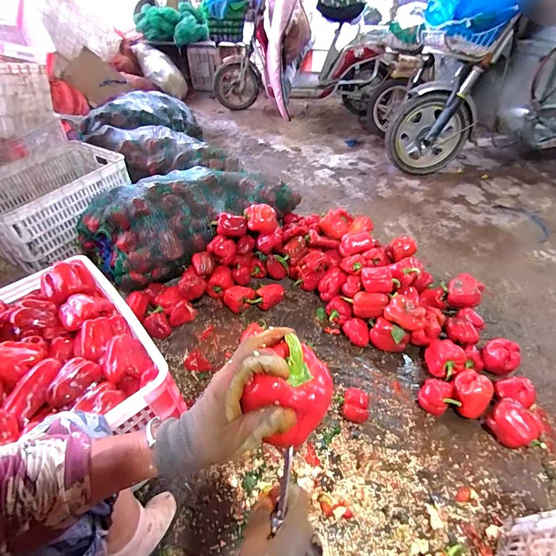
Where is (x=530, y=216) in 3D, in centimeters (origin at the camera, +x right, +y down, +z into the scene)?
(116.1, -28.1, 149.5)

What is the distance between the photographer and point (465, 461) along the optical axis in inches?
31.00

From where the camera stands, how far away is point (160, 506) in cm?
64.7

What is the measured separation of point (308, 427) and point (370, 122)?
7.511 feet

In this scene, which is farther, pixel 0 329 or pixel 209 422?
pixel 0 329

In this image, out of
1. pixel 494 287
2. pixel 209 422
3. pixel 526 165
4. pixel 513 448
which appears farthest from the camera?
pixel 526 165

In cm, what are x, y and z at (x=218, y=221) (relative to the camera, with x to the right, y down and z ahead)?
(-20.3, -19.3, 111.3)

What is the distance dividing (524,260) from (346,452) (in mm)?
1069

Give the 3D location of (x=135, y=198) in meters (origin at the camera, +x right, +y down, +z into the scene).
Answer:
(-0.468, -0.259, 1.063)

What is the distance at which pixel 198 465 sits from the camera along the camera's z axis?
0.31 m

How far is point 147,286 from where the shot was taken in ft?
3.58

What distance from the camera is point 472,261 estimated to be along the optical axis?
128.9 cm

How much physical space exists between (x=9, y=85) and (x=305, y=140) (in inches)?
58.18

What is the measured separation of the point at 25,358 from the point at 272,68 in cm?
190.5

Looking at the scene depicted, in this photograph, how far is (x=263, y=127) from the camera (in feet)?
7.03

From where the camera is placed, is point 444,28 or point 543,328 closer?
point 543,328

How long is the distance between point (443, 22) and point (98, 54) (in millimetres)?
2145

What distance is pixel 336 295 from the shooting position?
107.8cm

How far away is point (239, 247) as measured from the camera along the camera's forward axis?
1151mm

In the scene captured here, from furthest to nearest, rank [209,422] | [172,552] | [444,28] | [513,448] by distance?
[444,28], [513,448], [172,552], [209,422]

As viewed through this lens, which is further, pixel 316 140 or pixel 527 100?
pixel 316 140

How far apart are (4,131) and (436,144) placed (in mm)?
2019

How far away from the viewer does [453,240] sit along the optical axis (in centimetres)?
137.8
